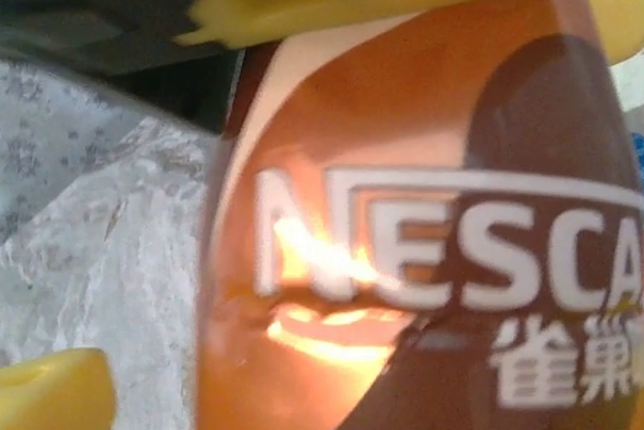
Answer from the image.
Input: How far should you strafe to line up with the brown bottle at pixel x=421, y=333, in cm? Leave out the unit. Use signs: + is right.
Output: 0.6
Input: In the camera's picture, would you move the gripper up or down to point at the brown bottle at pixel x=421, y=333?
Output: up
Input: Estimate depth: the brown bottle at pixel x=421, y=333. In cm, please. Leave out the unit.
Output: 6.3
